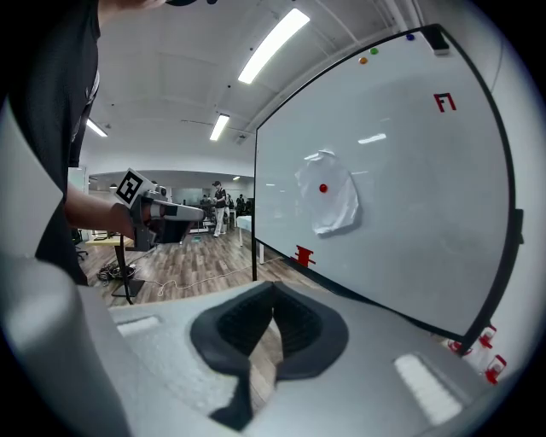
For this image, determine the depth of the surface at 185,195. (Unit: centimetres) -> roughly 445.0 cm
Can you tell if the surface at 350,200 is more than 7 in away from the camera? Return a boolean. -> true
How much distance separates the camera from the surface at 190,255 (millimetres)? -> roughly 2459 mm
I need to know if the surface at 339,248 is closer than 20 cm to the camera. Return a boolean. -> false
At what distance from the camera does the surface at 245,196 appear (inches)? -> roughly 219.5 in
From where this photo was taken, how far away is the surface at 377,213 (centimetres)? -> roughly 30.1 cm
